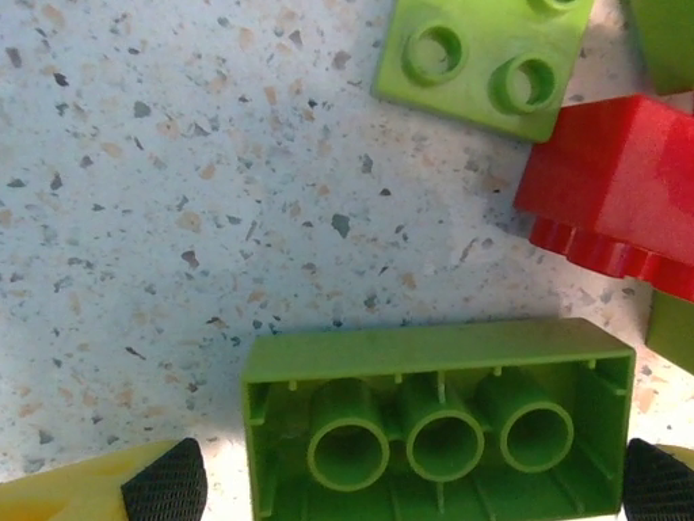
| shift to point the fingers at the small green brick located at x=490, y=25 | 1.2cm right / 7.0cm up |
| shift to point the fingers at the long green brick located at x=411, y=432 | 0.0cm left / 1.1cm up |
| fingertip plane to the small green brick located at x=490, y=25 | 2.6cm |
